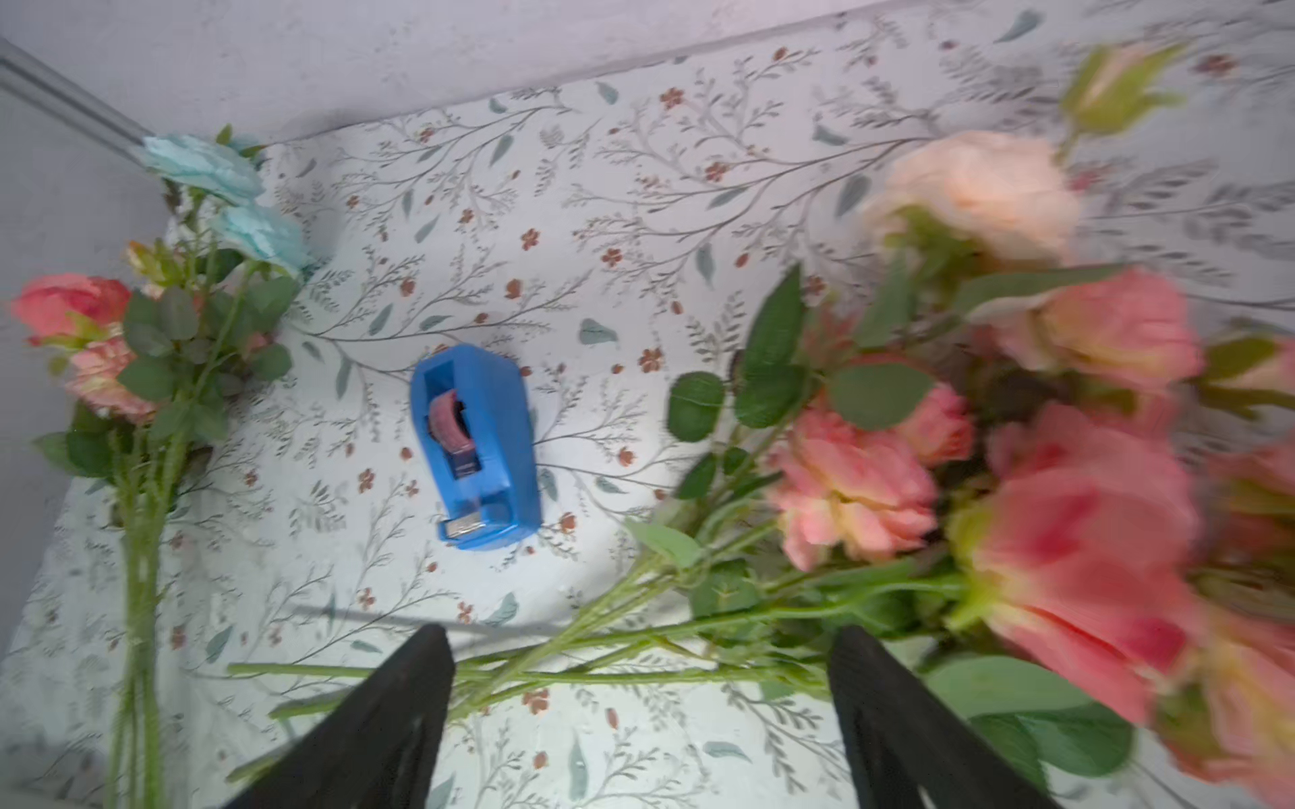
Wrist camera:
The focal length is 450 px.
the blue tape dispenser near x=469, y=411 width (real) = 2.5 inches
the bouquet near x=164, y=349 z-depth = 13.7 inches
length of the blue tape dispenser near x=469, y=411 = 4.7 inches
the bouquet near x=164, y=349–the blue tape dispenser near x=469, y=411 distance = 11.0 inches
